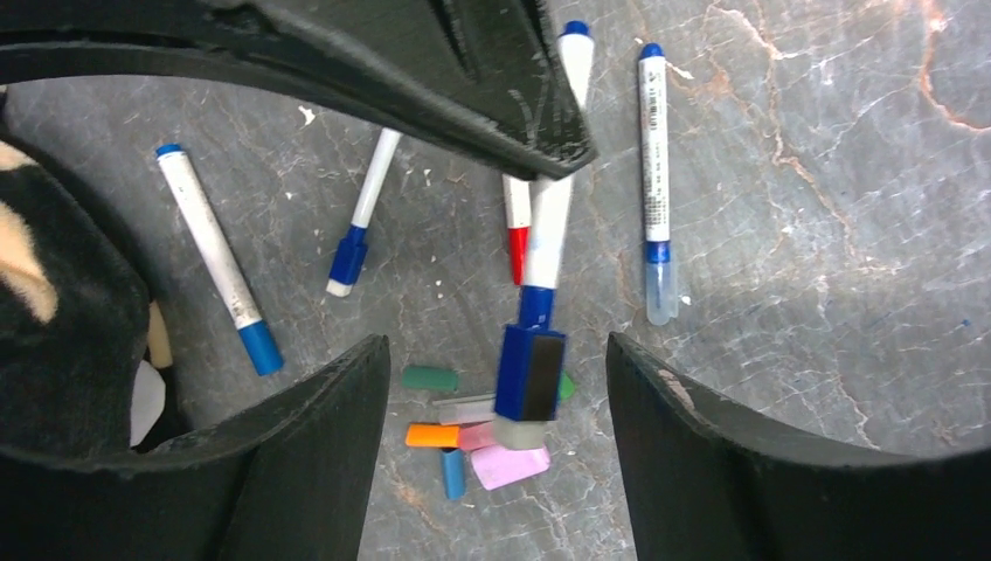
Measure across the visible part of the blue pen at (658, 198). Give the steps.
True span: about 13.5 cm
Opposite edges: (652, 43), (663, 323)
Apparent span = sqrt((663 - 652)^2 + (323 - 43)^2) = 280 px
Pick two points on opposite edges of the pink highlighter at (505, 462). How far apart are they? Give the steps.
True span: about 4.2 cm
Opposite edges: (475, 472), (546, 449)
Apparent span = sqrt((546 - 475)^2 + (472 - 449)^2) = 75 px
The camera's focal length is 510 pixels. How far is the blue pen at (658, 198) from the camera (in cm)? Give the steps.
Depth = focal length * true span / apparent span = 510 * 13.5 / 280 = 24.6 cm
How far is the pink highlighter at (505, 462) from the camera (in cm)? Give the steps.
Depth = focal length * true span / apparent span = 510 * 4.2 / 75 = 28.6 cm
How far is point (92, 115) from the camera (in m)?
0.303
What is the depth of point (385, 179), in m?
0.278
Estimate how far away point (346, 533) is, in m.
0.106
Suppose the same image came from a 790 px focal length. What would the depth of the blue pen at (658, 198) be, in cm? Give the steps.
Depth = focal length * true span / apparent span = 790 * 13.5 / 280 = 38.1 cm
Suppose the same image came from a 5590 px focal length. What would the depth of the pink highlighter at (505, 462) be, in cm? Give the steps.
Depth = focal length * true span / apparent span = 5590 * 4.2 / 75 = 313.0 cm
